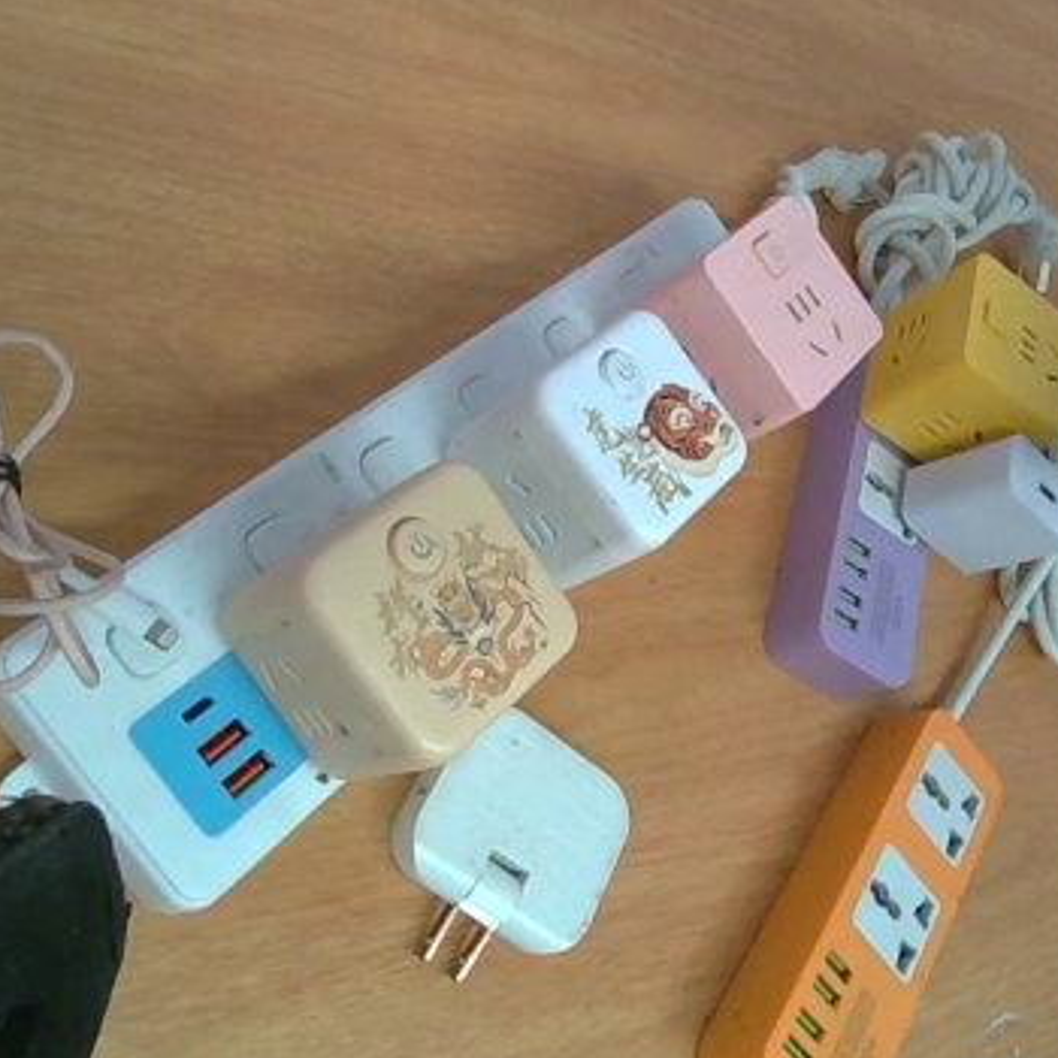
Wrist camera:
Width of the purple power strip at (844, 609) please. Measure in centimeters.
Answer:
5 centimeters
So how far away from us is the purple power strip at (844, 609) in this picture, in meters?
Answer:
0.44 meters
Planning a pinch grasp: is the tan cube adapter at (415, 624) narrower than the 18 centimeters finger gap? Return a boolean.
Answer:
True
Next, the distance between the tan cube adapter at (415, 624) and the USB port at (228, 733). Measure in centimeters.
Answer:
7 centimeters
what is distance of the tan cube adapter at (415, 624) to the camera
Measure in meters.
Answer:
0.27 meters
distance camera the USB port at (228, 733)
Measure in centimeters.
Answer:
29 centimeters
